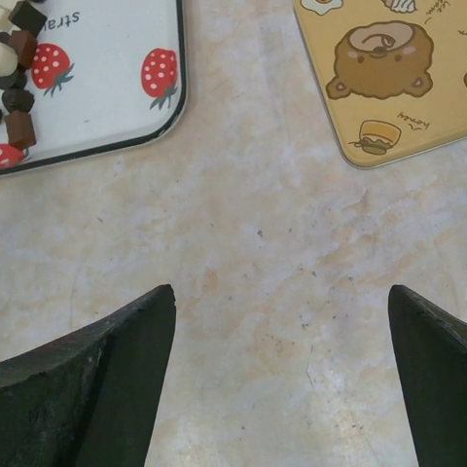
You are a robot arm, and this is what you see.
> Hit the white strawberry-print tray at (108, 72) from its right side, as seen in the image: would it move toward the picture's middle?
no
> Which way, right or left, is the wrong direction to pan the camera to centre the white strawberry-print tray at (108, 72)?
right
